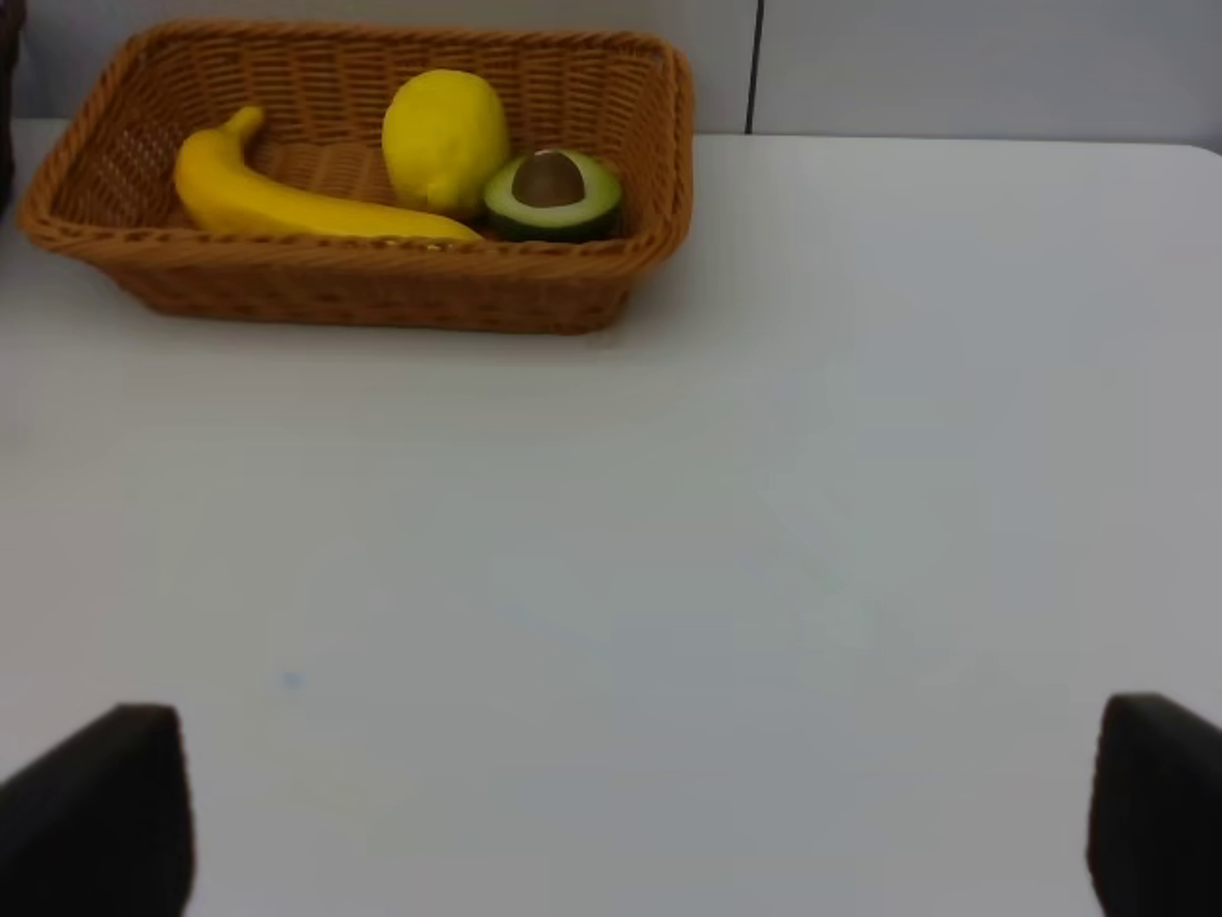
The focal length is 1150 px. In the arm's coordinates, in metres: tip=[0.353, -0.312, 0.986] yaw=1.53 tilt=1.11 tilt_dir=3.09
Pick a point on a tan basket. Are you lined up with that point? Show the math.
Tan basket: at (365, 295)
Where the gripper would land if lowered vertically: below the image
Gap right in the image ≈ -0.106 m
Gap up in the image ≈ 0.347 m
Image right, in the arm's axes = (cos(yaw), sin(yaw)) = (cos(1.53), sin(1.53)) = (0.041, 0.999)
Image up, in the arm's axes = (-sin(yaw), cos(yaw)) = (-0.999, 0.041)
Move = gap right · image right + gap up · image up = -0.106 · (0.041, 0.999) + 0.347 · (-0.999, 0.041) = (-0.351, -0.092) m
Target = tip + move = (0.353, -0.312) + (-0.351, -0.092) = (0.002, -0.404) m
Length of the move = √((-0.351)² + (-0.092)²) = 0.363 m
Lined up (within 0.02 m)? 0.363 ≥ 0.02, so no
